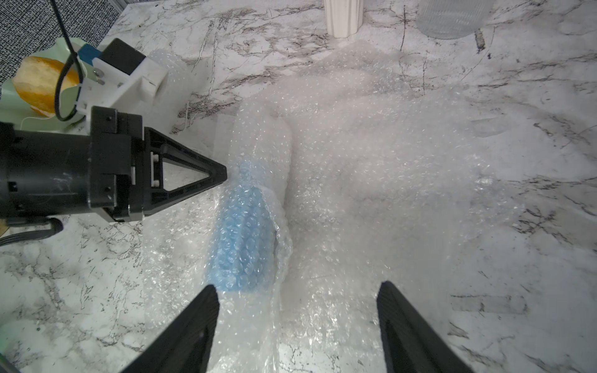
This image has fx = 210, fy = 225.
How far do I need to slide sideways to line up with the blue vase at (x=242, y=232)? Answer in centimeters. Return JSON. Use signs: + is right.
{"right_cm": -4.8}

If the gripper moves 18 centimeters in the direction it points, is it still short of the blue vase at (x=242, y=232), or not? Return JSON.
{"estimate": false}

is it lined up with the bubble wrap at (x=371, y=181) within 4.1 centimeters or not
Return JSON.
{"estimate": false}

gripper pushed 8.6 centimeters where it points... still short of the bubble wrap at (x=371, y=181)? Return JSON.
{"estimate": true}

